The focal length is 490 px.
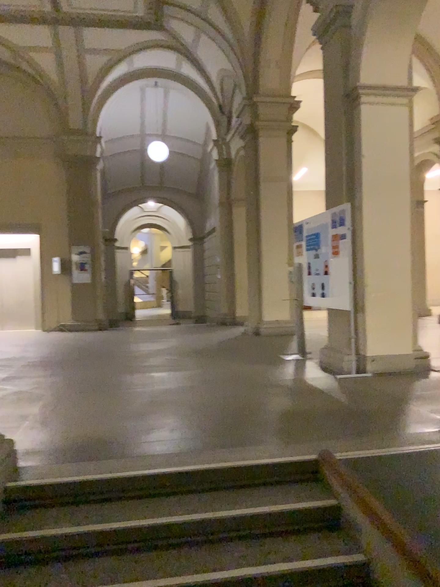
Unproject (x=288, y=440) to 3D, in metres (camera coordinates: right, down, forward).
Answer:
(0.47, 1.03, 3.29)

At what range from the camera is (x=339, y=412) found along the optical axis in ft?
12.8

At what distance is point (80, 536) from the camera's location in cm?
244

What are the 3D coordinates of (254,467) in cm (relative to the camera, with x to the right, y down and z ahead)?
(21, 108, 291)

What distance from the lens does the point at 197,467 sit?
2844 millimetres

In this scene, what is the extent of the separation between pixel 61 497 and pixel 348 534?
1.55 m

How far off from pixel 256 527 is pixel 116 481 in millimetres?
821

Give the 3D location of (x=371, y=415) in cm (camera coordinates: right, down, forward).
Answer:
(119, 100, 381)

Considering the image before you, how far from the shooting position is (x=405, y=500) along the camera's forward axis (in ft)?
8.11

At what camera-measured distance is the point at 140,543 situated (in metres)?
2.46

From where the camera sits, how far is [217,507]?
2643 millimetres

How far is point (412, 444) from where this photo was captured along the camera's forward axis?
312 centimetres

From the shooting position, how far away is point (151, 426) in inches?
144

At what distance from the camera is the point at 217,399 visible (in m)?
4.45
